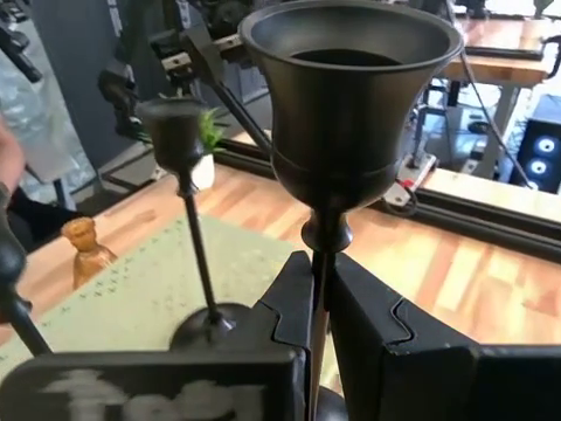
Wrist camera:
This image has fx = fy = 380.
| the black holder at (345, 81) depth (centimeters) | 7 |
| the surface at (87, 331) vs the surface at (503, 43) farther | surface at (503, 43) |
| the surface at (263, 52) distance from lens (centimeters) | 8 |
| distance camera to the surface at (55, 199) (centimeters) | 120 |
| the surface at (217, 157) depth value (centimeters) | 79 |
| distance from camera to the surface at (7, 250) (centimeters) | 12 |
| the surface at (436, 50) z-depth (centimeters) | 9 |
